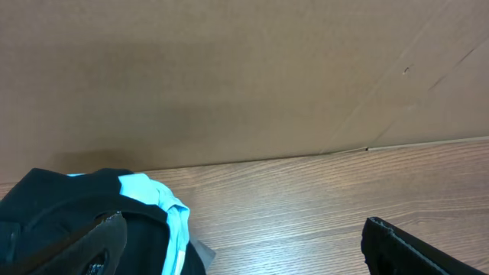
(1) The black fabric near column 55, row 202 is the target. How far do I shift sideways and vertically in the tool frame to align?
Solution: left by 0.197 meters / down by 0.100 meters
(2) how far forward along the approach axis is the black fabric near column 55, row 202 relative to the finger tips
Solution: 0.128 meters
